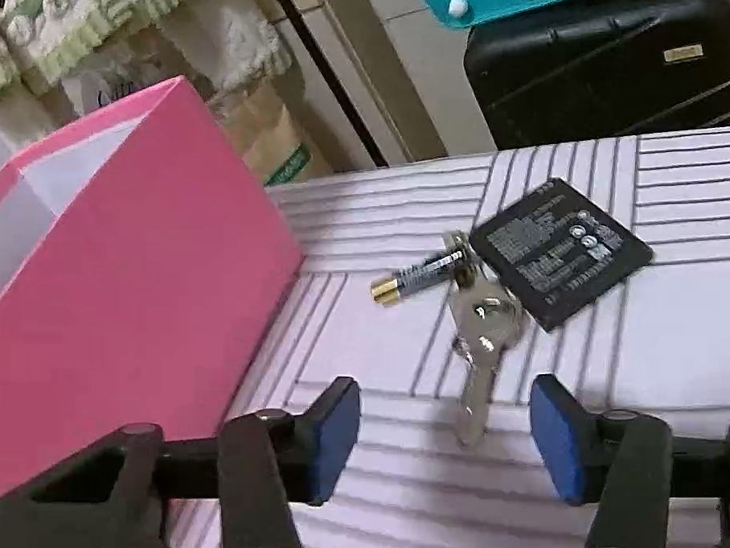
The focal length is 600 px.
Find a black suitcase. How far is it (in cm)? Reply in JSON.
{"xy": [611, 59], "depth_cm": 68.0}
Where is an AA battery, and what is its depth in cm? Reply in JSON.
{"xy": [417, 278], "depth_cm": 24.7}
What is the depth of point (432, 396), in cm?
20.7
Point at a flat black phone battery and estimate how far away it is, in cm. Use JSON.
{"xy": [557, 253], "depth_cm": 22.3}
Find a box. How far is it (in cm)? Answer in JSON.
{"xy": [71, 278], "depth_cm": 18.1}
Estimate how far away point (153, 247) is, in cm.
21.6
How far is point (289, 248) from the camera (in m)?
0.29
